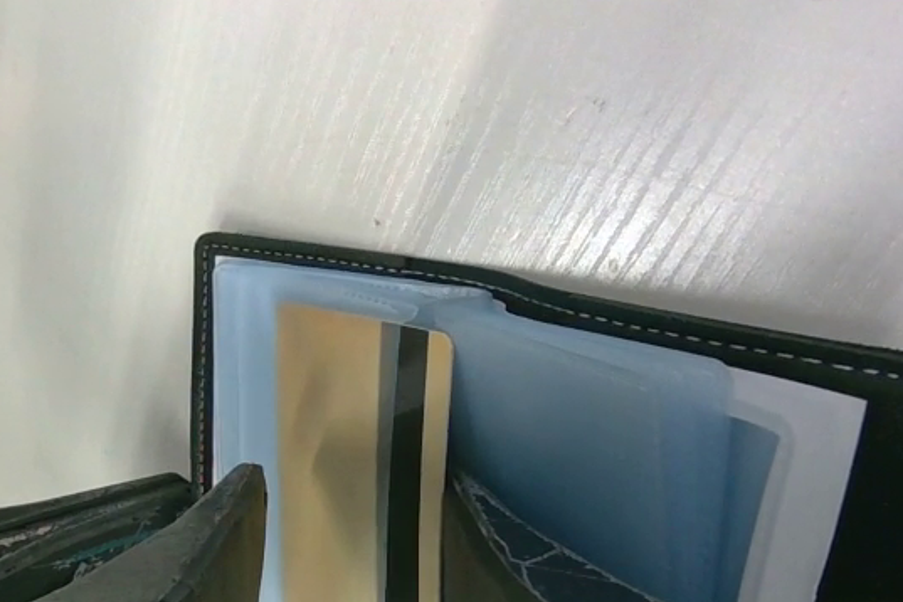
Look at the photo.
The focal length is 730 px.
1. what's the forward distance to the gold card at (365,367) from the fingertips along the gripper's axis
Approx. 1.1cm.
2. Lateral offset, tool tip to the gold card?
Close to 0.4cm right.
